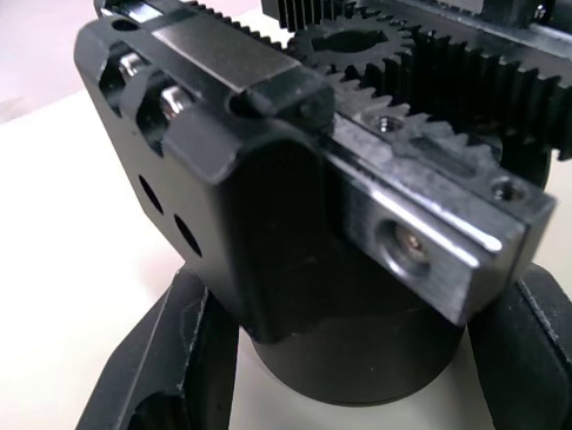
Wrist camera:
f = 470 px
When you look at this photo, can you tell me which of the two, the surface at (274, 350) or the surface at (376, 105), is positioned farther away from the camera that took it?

The surface at (274, 350).

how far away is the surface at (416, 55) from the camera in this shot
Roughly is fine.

64mm.

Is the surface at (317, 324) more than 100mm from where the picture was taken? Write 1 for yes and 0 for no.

0

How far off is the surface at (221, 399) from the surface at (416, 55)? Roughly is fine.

60mm.

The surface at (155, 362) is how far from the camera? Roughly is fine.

62mm.

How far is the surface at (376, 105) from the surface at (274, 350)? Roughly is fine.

47mm.

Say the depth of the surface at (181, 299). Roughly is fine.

71mm.

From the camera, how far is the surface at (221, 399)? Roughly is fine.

73mm.

